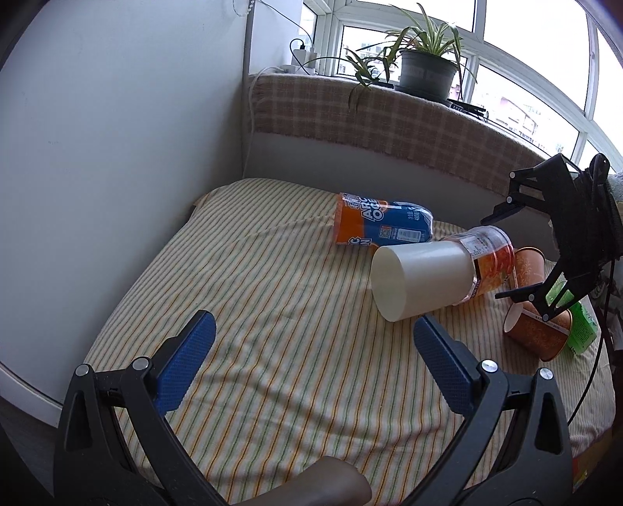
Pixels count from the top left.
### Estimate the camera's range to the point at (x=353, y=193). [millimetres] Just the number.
506

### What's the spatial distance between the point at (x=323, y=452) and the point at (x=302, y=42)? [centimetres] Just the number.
78.9

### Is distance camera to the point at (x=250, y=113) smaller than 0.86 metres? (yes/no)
Yes

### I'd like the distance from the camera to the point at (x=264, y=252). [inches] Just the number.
11.0

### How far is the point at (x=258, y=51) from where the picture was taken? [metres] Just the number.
0.383

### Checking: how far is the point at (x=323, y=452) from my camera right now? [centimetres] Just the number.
12.5

